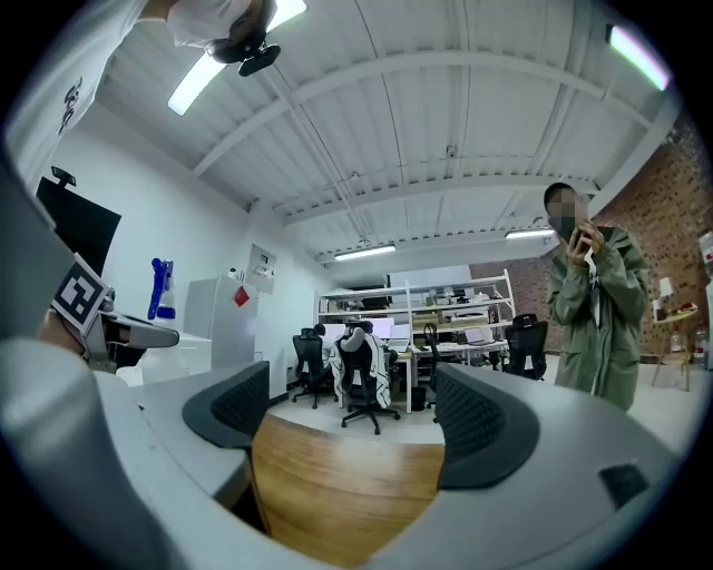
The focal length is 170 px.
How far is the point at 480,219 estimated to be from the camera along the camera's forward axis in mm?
2581

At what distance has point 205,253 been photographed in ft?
4.887

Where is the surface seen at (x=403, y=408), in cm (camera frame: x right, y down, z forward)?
(65.1, 165.3, 187.1)

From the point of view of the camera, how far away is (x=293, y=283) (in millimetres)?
2906

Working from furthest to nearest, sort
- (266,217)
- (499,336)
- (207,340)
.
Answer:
1. (499,336)
2. (266,217)
3. (207,340)

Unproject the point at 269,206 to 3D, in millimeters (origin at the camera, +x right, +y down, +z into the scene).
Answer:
(-1291, -1154, 2270)

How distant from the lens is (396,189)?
80.14 inches

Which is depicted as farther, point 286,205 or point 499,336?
point 499,336

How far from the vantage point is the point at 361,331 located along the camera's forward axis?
5.339ft

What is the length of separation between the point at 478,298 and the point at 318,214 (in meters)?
3.235

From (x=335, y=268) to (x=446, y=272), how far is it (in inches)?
150.83

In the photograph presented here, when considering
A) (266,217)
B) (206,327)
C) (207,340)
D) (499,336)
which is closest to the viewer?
(207,340)

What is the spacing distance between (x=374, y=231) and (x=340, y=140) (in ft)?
5.892

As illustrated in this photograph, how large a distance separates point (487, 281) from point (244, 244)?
13.288 feet

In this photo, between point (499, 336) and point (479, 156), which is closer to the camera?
point (479, 156)

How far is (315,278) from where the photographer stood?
365.0 cm

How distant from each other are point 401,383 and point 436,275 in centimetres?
403.8

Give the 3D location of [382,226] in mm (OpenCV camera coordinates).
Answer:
(514, -1019, 2948)

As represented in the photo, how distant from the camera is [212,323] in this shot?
3.584ft

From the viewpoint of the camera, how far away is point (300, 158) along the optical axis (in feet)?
5.285

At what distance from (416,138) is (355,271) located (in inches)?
117.67

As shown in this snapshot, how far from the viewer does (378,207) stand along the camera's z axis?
8.130 ft

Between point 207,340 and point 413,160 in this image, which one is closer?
point 207,340
